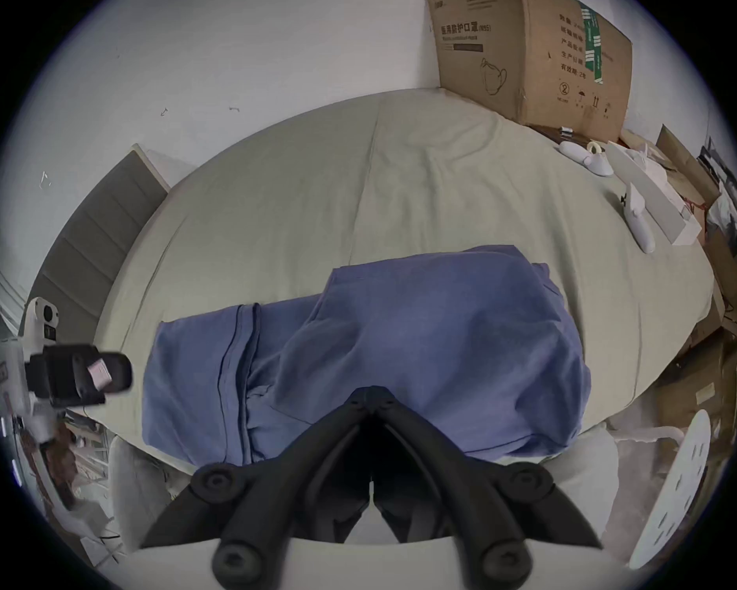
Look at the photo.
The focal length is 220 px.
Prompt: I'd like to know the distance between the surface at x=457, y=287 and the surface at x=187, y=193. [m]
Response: Straight-line distance, the surface at x=457, y=287 to the surface at x=187, y=193: 0.906 m.

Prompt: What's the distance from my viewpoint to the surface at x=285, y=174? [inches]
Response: The surface at x=285, y=174 has a depth from the camera of 15.3 in.

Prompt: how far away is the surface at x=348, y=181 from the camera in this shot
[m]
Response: The depth of the surface at x=348, y=181 is 0.316 m.

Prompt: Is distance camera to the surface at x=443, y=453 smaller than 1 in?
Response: no

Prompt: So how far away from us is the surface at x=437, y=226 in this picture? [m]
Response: The depth of the surface at x=437, y=226 is 0.233 m.

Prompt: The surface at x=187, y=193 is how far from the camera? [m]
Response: Relative to the camera, the surface at x=187, y=193 sits at a depth of 0.576 m.

